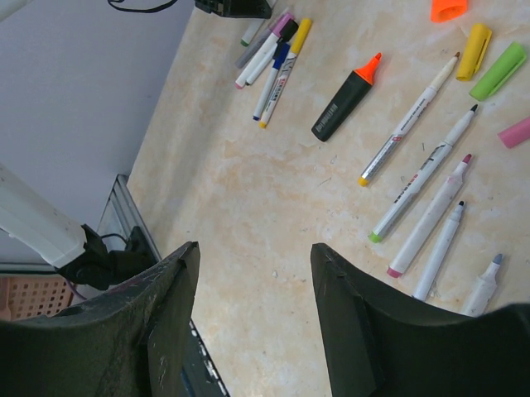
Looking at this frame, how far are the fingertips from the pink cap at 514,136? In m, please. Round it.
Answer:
0.20 m
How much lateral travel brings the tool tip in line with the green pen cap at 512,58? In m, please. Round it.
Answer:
Right: 0.18 m
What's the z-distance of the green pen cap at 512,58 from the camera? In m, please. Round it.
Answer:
0.23 m
